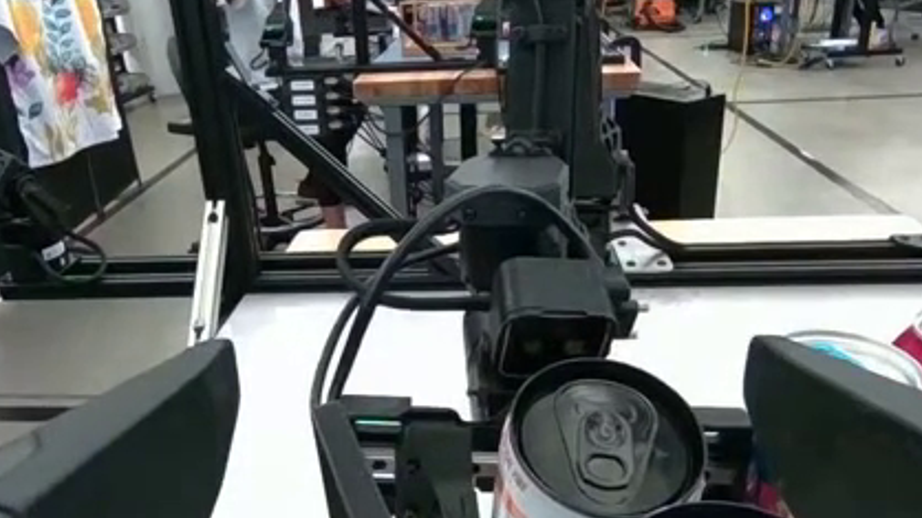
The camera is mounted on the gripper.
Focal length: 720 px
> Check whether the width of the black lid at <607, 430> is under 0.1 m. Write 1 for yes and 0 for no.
1
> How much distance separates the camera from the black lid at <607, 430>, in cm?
21.0
